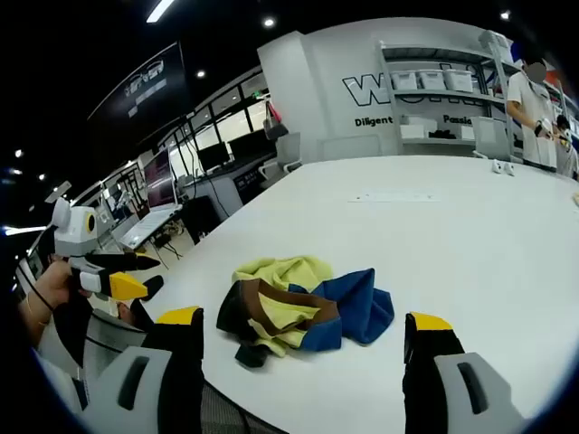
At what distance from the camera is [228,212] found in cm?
241.8

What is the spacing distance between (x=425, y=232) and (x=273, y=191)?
0.681 meters

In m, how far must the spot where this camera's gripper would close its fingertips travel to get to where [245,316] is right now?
0.133

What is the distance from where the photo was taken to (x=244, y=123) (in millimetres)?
3469

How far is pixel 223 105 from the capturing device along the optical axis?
11.152 ft

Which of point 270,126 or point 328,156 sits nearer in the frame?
point 328,156

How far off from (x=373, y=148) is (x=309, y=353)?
3.881 feet

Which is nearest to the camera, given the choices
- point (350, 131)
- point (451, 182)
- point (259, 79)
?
point (451, 182)

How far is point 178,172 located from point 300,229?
6132 mm

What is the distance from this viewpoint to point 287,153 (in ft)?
7.538

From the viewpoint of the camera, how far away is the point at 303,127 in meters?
2.435

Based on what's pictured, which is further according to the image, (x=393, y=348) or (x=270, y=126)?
(x=270, y=126)

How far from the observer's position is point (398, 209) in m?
0.461

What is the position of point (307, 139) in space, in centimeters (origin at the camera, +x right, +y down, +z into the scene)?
(11.0, -122.9, 250.6)

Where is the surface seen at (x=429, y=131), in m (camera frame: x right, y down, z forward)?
(1.495, -1.094, 1.622)

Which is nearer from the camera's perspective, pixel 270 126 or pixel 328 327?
pixel 328 327

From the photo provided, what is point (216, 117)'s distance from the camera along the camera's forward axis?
363.3 centimetres

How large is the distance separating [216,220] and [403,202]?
2.541 meters

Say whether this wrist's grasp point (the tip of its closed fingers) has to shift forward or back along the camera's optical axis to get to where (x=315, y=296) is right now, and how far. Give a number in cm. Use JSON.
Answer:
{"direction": "forward", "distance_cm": 12.3}

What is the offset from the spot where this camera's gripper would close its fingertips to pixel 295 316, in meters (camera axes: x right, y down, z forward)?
(-0.017, 0.068, 0.112)

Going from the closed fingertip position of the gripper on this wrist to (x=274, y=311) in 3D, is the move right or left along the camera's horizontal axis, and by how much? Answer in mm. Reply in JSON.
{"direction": "left", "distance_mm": 43}

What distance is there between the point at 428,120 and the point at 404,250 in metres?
2.247

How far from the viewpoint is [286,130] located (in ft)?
8.139

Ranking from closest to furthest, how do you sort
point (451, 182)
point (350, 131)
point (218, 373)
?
point (218, 373) → point (451, 182) → point (350, 131)

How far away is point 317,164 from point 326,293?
1021 mm

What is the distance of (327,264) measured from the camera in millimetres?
337

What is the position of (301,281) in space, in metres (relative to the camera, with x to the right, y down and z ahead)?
(0.004, 0.095, 0.318)
